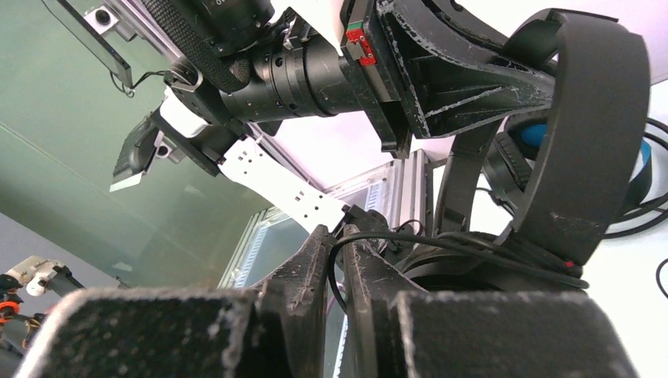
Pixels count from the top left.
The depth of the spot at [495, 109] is 197 mm.
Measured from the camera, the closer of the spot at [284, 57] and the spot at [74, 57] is the spot at [284, 57].
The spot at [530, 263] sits 112 mm from the camera.
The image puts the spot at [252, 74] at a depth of 217 mm.
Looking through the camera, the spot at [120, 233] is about 1614 mm away.
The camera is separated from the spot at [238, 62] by 213 mm.
